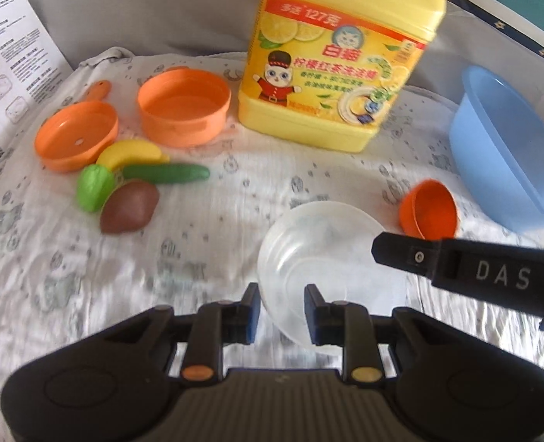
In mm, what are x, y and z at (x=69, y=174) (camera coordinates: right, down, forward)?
(-186, -42, 214)

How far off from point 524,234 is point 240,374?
439mm

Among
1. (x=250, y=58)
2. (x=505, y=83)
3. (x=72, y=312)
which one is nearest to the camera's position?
(x=72, y=312)

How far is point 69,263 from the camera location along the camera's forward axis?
0.591 ft

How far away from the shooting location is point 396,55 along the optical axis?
0.630ft

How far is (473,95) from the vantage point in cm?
24.7

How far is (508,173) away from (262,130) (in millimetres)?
268

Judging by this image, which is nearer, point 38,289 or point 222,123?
point 38,289

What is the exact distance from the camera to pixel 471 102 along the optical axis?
0.24 m

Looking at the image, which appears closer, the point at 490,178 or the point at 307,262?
the point at 307,262

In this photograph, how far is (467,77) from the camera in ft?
0.87

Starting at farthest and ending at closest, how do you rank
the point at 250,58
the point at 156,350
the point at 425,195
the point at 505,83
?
1. the point at 505,83
2. the point at 425,195
3. the point at 250,58
4. the point at 156,350

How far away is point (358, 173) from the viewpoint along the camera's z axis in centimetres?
27.7

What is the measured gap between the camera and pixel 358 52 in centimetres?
19.4

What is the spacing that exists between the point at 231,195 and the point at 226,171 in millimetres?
24

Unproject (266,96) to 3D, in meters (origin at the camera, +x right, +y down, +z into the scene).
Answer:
(-0.006, -0.113, 0.245)

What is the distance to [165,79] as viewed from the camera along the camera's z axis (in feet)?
0.85

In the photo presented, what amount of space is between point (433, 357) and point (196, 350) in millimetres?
63

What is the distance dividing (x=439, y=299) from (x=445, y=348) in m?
0.20

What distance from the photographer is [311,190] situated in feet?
0.84

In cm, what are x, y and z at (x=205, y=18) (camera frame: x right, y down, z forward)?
(-9.1, -26.9, 30.7)

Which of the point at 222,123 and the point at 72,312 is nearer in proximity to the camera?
the point at 72,312

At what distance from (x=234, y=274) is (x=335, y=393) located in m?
0.16
